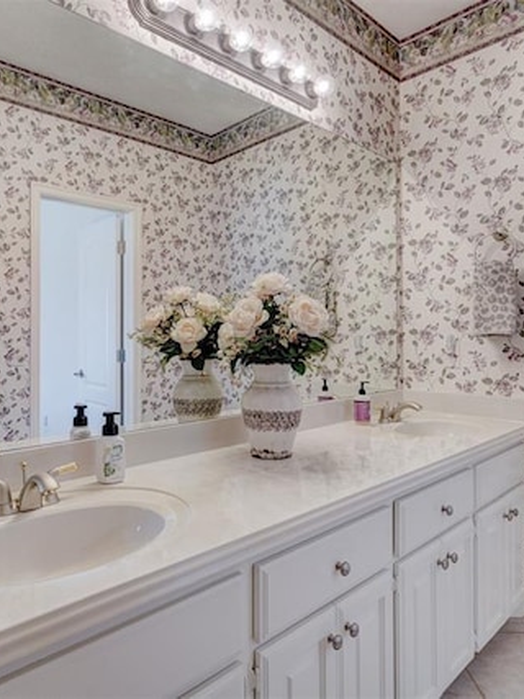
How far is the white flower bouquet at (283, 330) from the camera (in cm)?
141.2
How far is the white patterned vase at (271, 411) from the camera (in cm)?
145.7
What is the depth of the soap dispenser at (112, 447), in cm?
122.0
